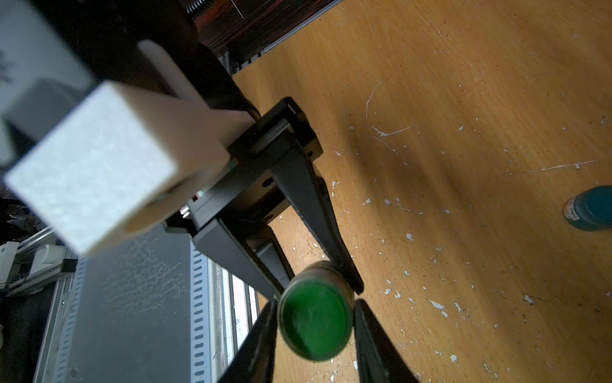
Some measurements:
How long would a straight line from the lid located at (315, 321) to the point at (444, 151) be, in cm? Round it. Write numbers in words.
Twenty-eight centimetres
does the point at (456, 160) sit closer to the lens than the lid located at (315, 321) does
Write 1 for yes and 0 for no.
0
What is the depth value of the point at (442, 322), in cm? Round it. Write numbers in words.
Twenty-three centimetres
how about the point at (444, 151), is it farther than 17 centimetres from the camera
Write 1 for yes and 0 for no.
1
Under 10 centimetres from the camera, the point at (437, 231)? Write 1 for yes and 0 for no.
0
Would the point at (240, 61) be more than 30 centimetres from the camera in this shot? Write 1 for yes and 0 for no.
1
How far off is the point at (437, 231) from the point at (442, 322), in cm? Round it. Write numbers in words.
Nine centimetres
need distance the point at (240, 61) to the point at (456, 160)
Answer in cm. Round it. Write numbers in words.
Fifty-seven centimetres
